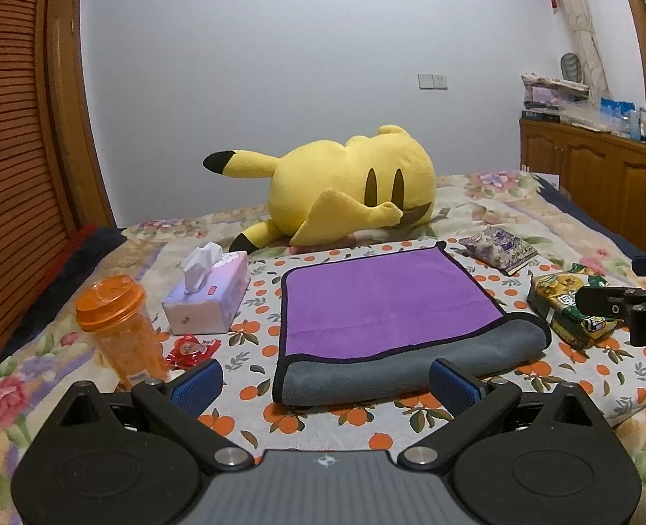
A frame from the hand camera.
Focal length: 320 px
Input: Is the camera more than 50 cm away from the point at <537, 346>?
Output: No.
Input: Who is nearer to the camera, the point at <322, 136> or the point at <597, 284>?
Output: That's the point at <597, 284>.
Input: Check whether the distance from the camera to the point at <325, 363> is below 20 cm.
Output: No.
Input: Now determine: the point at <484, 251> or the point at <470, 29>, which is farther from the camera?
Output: The point at <470, 29> is more distant.
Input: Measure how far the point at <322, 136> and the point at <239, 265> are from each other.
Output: The distance is about 133.8 cm.
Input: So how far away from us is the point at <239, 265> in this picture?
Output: Estimated at 49.5 cm.
